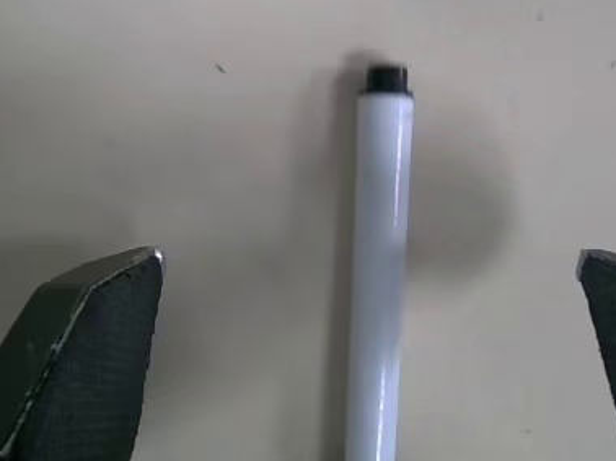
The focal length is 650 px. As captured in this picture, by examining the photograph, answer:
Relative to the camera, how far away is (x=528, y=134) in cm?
11.4

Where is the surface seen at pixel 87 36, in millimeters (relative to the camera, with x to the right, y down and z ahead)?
(-37, -32, 106)

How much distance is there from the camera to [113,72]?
10.7 centimetres

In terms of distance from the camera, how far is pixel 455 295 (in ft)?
0.38

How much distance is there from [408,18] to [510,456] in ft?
0.27

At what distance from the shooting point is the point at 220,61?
109mm

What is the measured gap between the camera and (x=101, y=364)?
0.08 m

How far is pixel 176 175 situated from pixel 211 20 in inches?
1.07

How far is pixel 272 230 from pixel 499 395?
5.1 cm

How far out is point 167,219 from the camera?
0.362 ft

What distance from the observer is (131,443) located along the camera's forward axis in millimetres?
90

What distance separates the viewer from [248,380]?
11.4cm

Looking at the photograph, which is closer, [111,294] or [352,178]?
[111,294]

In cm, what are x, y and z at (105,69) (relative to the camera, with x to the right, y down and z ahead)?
(-3.4, -2.7, 10.7)

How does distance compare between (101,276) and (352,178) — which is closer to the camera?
(101,276)

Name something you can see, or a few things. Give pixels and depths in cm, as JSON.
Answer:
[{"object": "white marker", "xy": [380, 303], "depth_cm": 11.2}]
